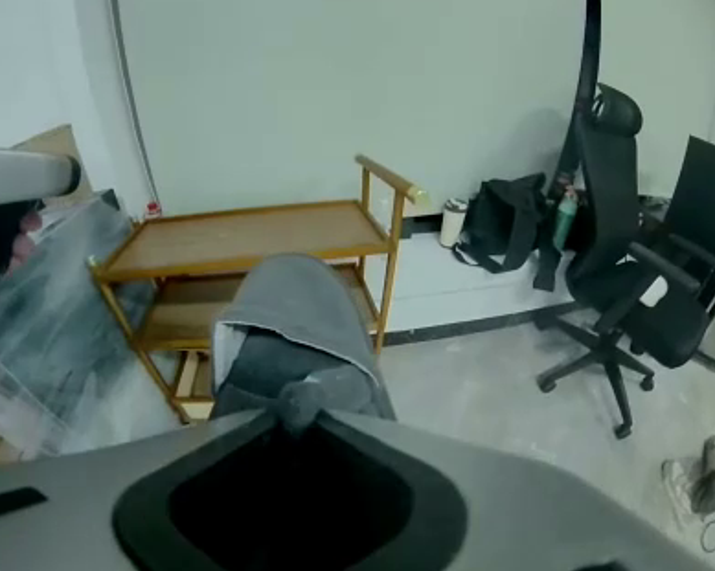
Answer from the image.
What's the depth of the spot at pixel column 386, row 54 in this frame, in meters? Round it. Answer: That's 0.71 meters.
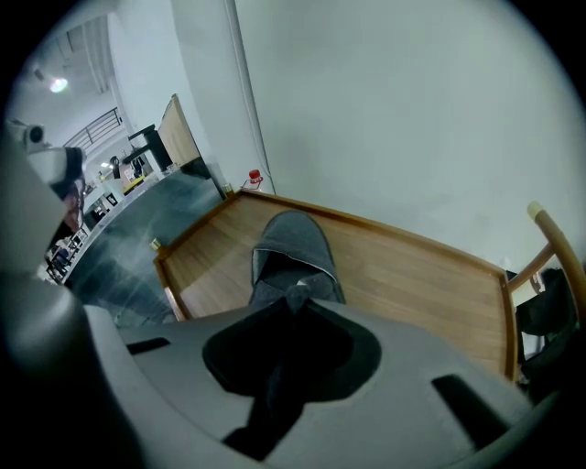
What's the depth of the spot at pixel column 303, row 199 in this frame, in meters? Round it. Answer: That's 0.47 meters.
